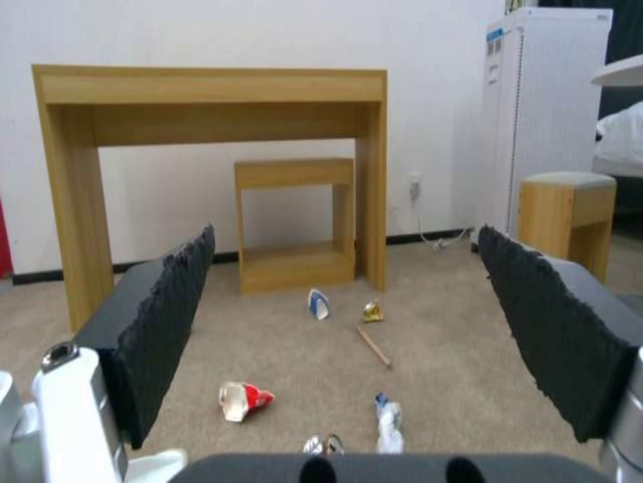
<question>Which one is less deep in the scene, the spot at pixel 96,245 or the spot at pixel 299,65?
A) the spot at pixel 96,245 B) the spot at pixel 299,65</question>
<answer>A)</answer>
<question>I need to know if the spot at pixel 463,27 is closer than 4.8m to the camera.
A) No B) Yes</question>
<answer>B)</answer>
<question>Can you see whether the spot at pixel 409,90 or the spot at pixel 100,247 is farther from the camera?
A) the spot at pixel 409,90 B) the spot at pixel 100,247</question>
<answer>A)</answer>
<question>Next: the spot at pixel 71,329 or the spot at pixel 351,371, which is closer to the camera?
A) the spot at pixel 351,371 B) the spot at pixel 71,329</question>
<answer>A)</answer>
